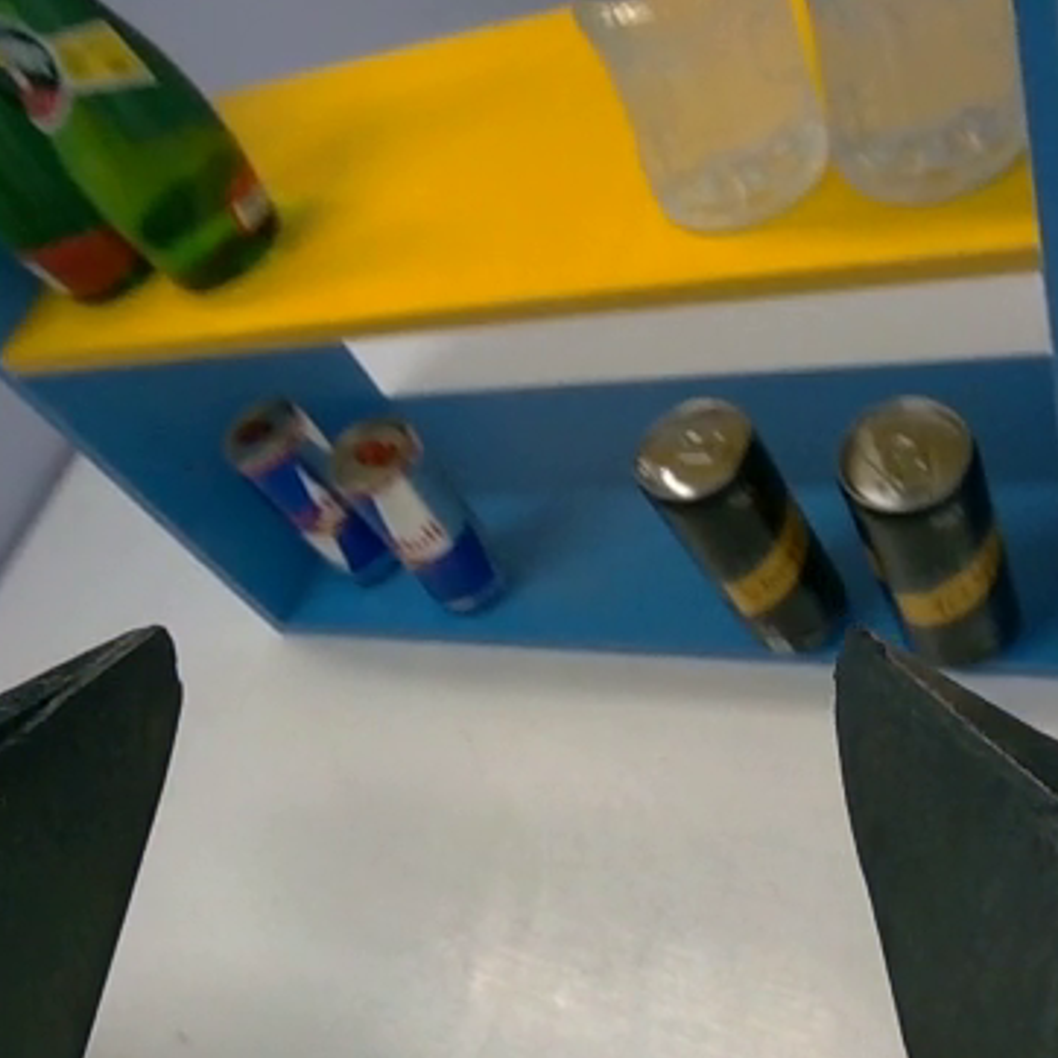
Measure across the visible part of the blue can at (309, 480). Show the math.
Physical size ≈ 13.9 cm
Endpoints: (244, 412), (394, 569)
Apparent size = √((394 - 244)² + (569 - 412)²) = 217 px
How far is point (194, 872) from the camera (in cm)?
68.4
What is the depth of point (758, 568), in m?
0.531
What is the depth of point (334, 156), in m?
0.552
